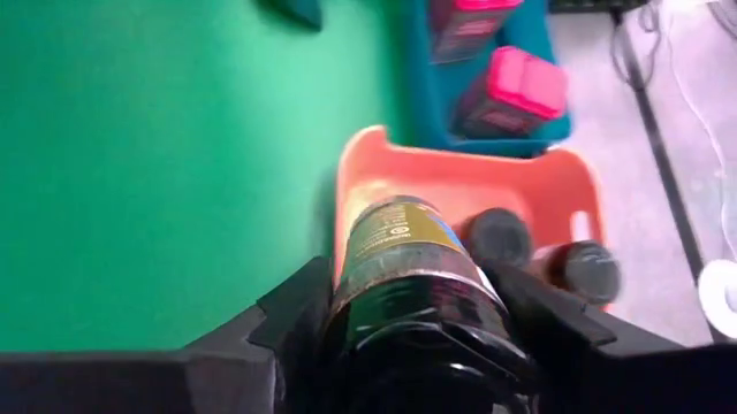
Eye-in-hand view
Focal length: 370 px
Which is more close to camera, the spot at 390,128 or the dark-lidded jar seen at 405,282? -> the dark-lidded jar seen at 405,282
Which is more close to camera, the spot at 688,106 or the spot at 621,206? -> the spot at 621,206
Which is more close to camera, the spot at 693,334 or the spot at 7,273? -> the spot at 7,273
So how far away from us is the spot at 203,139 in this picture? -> roughly 31.4 cm
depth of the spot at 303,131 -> roughly 33.8 cm
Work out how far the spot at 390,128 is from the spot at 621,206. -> roughly 147.6 cm
